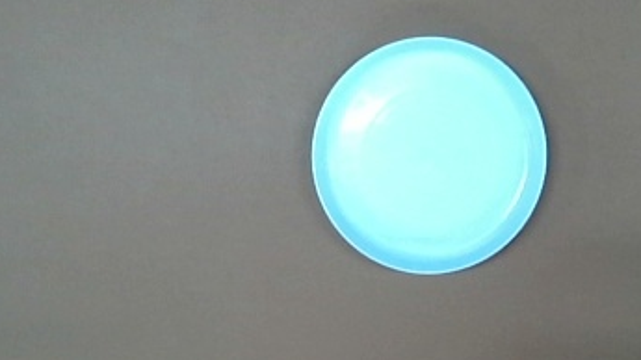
In reality, the light blue plate seen at (428, 132) is 0.184 m wide.
